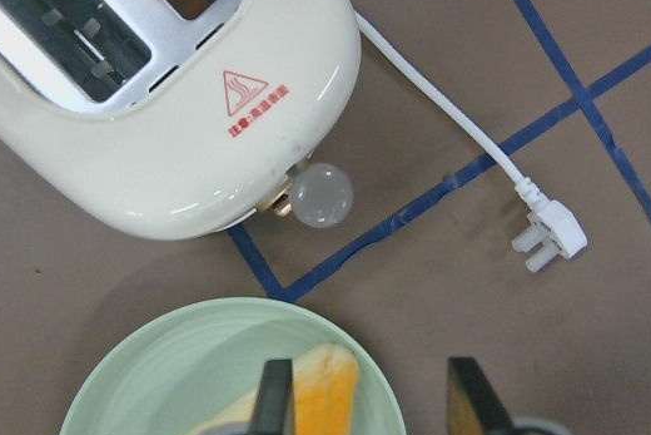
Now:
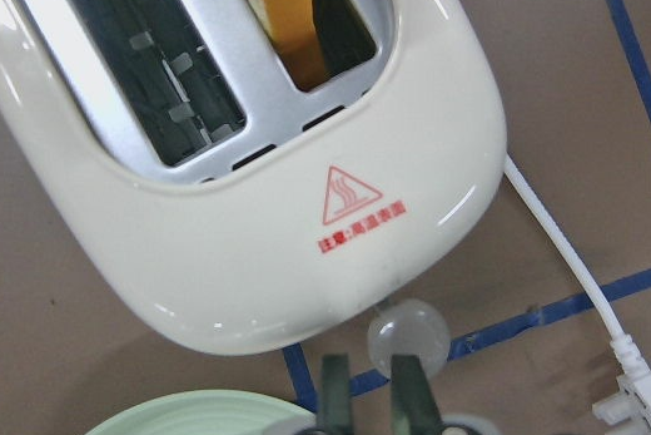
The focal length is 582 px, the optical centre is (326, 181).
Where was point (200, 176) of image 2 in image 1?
[126, 102]
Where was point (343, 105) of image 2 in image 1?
[223, 23]
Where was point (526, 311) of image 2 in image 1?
[442, 180]
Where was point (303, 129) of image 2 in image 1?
[196, 48]
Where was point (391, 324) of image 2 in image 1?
[303, 185]
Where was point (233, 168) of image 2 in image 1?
[150, 91]
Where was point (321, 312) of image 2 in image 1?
[245, 183]
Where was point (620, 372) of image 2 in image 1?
[528, 211]
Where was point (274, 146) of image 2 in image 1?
[177, 66]
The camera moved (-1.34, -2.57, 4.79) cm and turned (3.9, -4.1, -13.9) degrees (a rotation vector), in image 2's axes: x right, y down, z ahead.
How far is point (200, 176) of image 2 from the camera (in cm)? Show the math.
Match in image 1: (126, 102)
Lens distortion: small
Corrected for the turn = (126, 102) rotated by (-3.9, 4.1, 13.9) degrees = (192, 104)
Parallax in y = 104 − 176 = -72 px
Pixels from centre = 104 − 181 = -77 px
Depth = (focal length × move down − pixels from centre × move ahead) ÷ parallax = (582 × (-2.57) − (-77) × 4.79) ÷ (-72) = (-1495.74 − (-368.83)) ÷ (-72) = -1126.91 ÷ (-72) = 15.7 cm
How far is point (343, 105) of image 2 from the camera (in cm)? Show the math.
Match in image 1: (223, 23)
Lens distortion: small
Corrected for the turn = (223, 23) rotated by (-3.9, 4.1, 13.9) degrees = (302, 51)
Parallax in y = 51 − 105 = -54 px
Pixels from centre = 51 − 181 = -130 px
Depth = (focal length × move down − pixels from centre × move ahead) ÷ parallax = (582 × (-2.57) − (-130) × 4.79) ÷ (-54) = (-1495.74 − (-622.7)) ÷ (-54) = -873.04 ÷ (-54) = 16.2 cm
